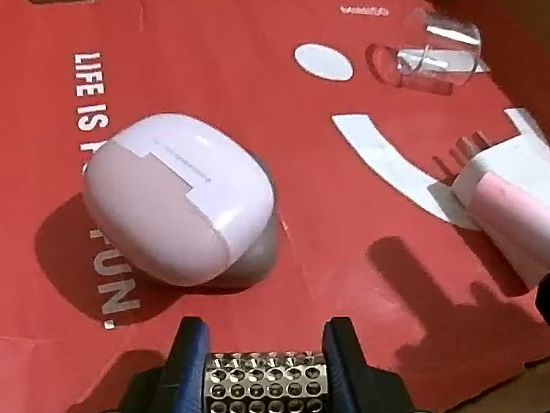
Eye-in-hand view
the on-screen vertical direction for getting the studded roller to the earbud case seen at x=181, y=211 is up
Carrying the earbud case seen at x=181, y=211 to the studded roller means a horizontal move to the right in the frame.
